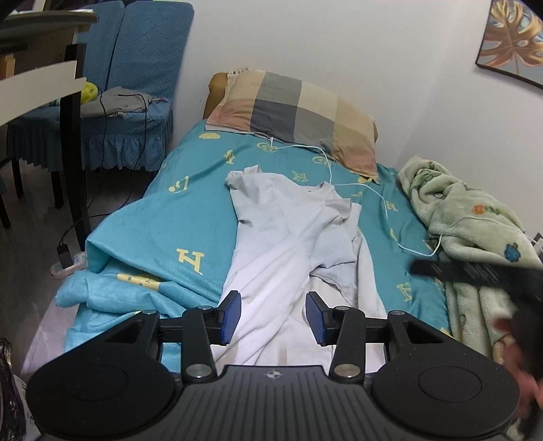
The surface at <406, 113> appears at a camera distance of 117.2 centimetres.
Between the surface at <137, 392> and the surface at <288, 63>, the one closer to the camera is the surface at <137, 392>.
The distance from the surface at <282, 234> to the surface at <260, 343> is 21.0 centimetres.
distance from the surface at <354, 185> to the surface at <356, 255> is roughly 42.3 centimetres
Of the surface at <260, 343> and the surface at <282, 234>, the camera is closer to the surface at <260, 343>.
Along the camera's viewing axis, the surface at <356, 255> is 44.7 centimetres out.
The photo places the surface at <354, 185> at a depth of 79.9 centimetres.
